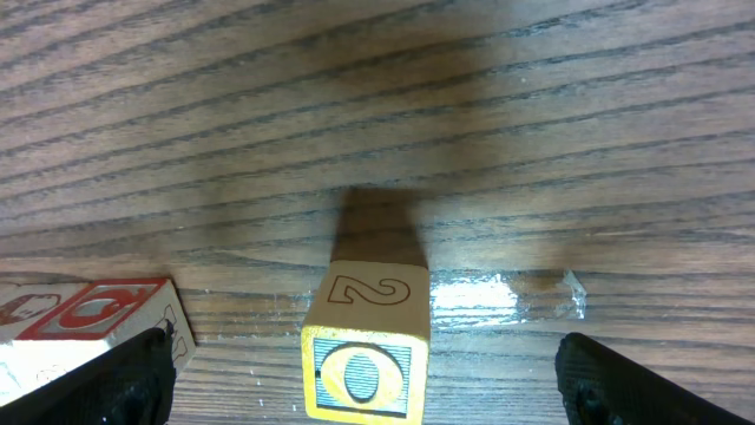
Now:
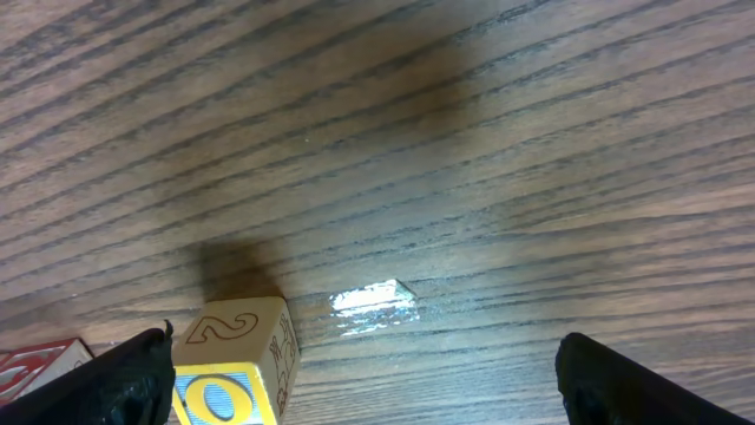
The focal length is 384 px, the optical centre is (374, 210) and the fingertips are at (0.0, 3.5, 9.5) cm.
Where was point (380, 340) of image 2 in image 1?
[522, 337]
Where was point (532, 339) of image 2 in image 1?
[705, 366]
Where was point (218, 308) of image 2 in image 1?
[350, 269]
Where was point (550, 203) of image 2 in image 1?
out of view
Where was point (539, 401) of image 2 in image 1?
out of view
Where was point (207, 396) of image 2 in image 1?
[348, 369]
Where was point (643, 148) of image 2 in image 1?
out of view
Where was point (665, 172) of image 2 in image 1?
out of view
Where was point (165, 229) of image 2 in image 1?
[313, 164]
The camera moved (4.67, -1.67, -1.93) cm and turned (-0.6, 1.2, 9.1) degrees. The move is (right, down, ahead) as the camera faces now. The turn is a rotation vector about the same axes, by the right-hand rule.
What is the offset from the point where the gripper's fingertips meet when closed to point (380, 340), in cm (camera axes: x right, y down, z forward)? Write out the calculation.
Match in image 1: (522, 337)
Lens distortion: small
With the camera's turn undone = (522, 337) rotated by (0.6, -1.2, -9.1) degrees = (530, 307)
Parallax in x = 530 − 380 = 150 px
Pixels from centre = 530 − 374 = 156 px
Depth = (focal length × move right − pixels from centre × move ahead) / parallax = (384 × 4.67 − 156 × (-1.93)) / 150 = (1793.28 − (-301.08)) / 150 = 2094.36 / 150 = 14.0 cm
Right of the camera = (x − centre x) × depth / focal length = (380 − 374) × 14.0 / 384 = 0.2 cm
Down from the camera = (y − centre y) × depth / focal length = (340 − 210) × 14.0 / 384 = 4.7 cm
Offset = (right, down, depth) − fingertips = (0.2, 4.7, 14.0) − (0.0, 3.5, 9.5) = (0.2, 1.2, 4.5) cm
Between the fingers? no
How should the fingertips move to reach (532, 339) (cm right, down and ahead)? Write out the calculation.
Match in image 1: (705, 366)
Lens distortion: small
With the camera's turn undone = (705, 366) rotated by (0.6, -1.2, -9.1) degrees = (710, 306)
Parallax in x = 710 − 532 = 178 px
Pixels from centre = 710 − 374 = 336 px
Depth = (focal length × move right − pixels from centre × move ahead) / parallax = (384 × 4.67 − 336 × (-1.93)) / 178 = (1793.28 − (-648.48)) / 178 = 2441.76 / 178 = 13.7 cm
Right of the camera = (x − centre x) × depth / focal length = (532 − 374) × 13.7 / 384 = 5.6 cm
Down from the camera = (y − centre y) × depth / focal length = (339 − 210) × 13.7 / 384 = 4.6 cm
Offset = (right, down, depth) − fingertips = (5.6, 4.6, 13.7) − (0.0, 3.5, 9.5) = (5.6, 1.1, 4.2) cm
Between the fingers? no
